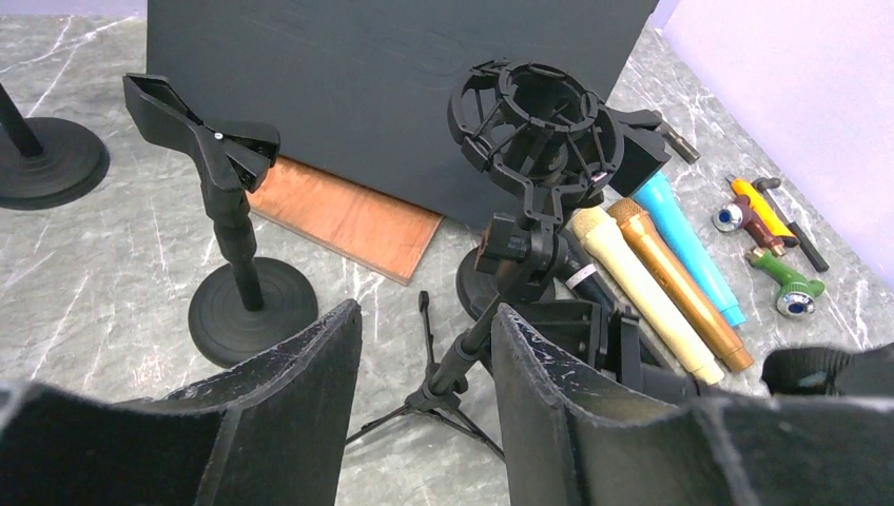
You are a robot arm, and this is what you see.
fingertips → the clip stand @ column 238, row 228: 19 centimeters.
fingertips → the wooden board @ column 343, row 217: 35 centimeters.
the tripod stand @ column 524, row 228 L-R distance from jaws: Right by 4 centimeters.
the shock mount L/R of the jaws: Right.
